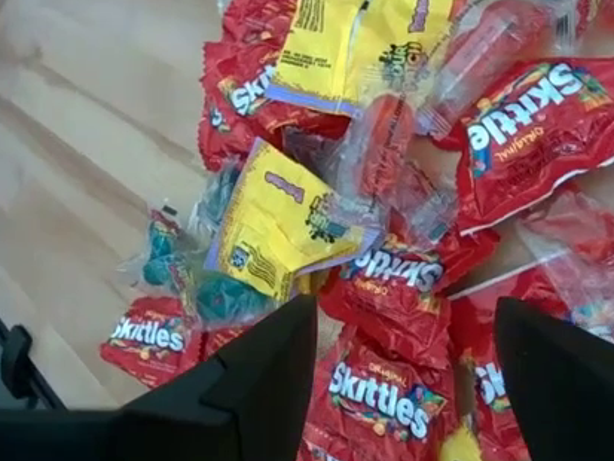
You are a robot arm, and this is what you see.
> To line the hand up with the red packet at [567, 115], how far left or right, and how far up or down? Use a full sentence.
To aim the arm at the red packet at [567, 115], jog it 6.6 cm to the right and 3.2 cm up.
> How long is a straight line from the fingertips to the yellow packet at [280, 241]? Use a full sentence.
Measured from the fingertips, the yellow packet at [280, 241] is 13.8 cm away.
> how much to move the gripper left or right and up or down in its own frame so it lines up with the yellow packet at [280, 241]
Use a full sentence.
The alignment correction needed for the yellow packet at [280, 241] in the gripper's frame is 5.1 cm to the left and 3.4 cm down.
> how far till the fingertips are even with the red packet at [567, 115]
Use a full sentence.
The forward distance from the fingertips along the approach axis to the red packet at [567, 115] is 8.7 cm.
